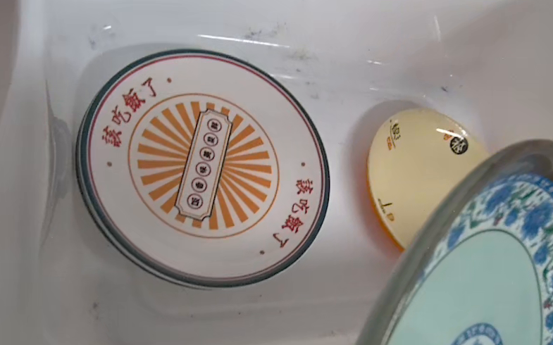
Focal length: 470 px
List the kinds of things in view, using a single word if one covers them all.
Dishes

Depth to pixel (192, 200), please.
about 35 centimeters

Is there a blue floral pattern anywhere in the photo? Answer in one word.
Yes

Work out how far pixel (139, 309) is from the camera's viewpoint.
about 32 centimeters

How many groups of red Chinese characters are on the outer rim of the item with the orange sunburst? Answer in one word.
Two

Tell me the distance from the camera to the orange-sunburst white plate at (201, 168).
about 37 centimeters

